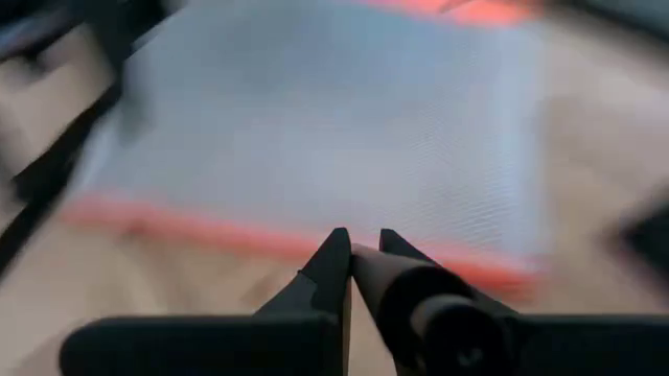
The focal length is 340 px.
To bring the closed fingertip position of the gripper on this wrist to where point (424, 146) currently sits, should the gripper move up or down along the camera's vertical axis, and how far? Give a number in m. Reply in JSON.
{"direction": "up", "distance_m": 0.052}

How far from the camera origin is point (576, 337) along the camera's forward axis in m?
0.033

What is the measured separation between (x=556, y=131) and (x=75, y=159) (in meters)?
0.399

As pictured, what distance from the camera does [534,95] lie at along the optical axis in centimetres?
28.5

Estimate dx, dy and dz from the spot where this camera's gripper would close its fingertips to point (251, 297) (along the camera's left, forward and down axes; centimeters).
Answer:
(6.3, 10.6, 5.1)

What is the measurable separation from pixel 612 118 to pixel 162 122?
14.75 inches

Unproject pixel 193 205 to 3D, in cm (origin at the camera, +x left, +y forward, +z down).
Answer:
(10.6, 25.7, 1.3)

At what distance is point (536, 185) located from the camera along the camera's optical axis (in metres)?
0.238

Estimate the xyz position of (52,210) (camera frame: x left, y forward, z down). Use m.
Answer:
(0.222, 0.264, 0.017)

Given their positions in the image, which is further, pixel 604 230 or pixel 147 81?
pixel 147 81

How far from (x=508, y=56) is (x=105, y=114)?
0.381 m

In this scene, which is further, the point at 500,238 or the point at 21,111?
the point at 21,111

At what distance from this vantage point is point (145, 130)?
29.9 centimetres

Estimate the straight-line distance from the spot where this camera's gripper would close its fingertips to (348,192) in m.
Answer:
0.143

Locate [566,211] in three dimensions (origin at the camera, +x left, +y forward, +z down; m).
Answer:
(-0.156, 0.225, 0.015)

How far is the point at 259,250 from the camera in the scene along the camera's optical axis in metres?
0.233

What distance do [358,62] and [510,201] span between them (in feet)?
0.612

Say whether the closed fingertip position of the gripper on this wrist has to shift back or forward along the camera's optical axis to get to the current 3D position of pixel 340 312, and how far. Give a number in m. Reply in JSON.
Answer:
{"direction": "back", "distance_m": 0.050}

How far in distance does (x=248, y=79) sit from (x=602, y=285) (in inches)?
12.32

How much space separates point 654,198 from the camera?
221 millimetres

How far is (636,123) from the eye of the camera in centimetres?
25.9

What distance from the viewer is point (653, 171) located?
0.234 metres

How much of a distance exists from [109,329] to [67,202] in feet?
0.993

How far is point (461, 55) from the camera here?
0.319 m

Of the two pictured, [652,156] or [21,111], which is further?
[21,111]
